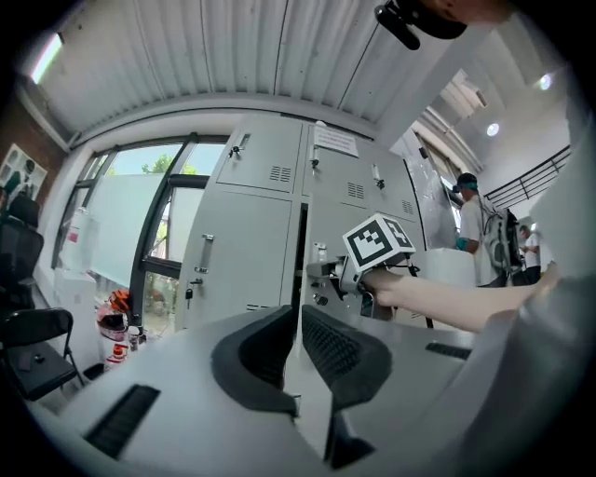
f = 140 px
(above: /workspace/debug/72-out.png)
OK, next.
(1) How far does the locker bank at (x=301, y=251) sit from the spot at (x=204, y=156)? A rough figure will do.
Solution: About 1.71 m.
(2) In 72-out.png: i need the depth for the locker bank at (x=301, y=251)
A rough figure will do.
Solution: About 0.41 m.
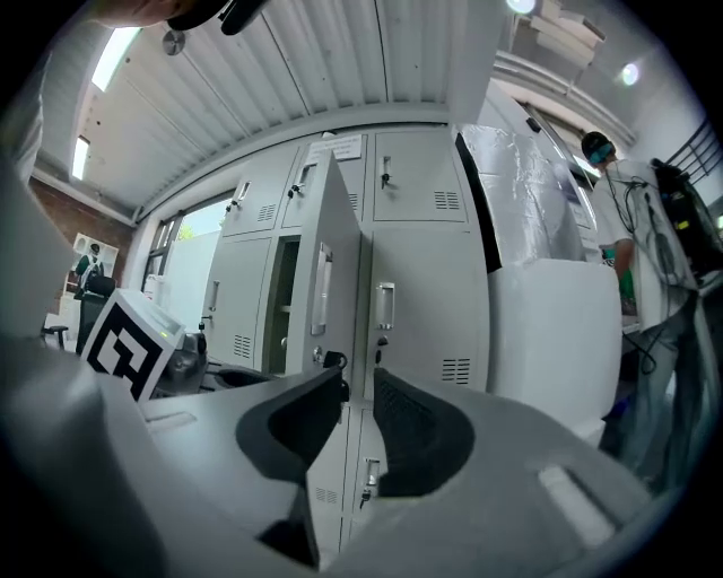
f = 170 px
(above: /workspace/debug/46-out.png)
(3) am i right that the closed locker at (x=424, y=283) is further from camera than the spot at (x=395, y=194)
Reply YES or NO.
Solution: NO.
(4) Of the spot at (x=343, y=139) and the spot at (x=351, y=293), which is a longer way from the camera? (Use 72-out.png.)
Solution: The spot at (x=343, y=139).
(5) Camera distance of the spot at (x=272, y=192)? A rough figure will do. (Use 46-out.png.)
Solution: About 0.55 m.
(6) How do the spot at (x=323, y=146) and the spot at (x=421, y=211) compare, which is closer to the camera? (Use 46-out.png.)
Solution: The spot at (x=421, y=211).
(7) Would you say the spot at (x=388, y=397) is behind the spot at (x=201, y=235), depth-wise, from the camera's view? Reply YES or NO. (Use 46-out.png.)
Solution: NO.
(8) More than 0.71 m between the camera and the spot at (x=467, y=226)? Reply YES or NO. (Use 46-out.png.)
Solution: NO.
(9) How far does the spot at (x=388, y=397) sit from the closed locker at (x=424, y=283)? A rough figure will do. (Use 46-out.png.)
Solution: About 0.33 m.
